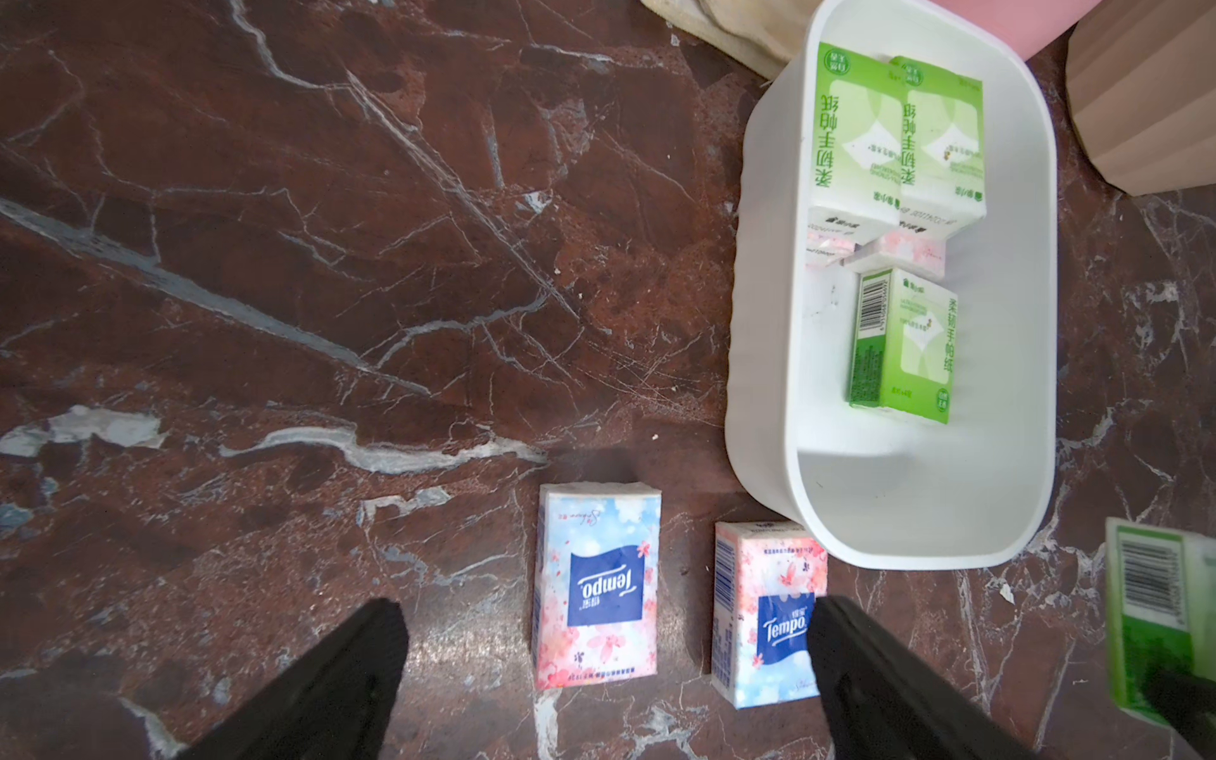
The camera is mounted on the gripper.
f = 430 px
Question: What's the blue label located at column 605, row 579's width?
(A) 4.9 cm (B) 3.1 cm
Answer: (B) 3.1 cm

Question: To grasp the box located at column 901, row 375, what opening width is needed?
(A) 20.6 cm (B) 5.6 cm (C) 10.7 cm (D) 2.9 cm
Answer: (B) 5.6 cm

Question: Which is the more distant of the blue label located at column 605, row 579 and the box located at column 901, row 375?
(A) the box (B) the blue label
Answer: (A) the box

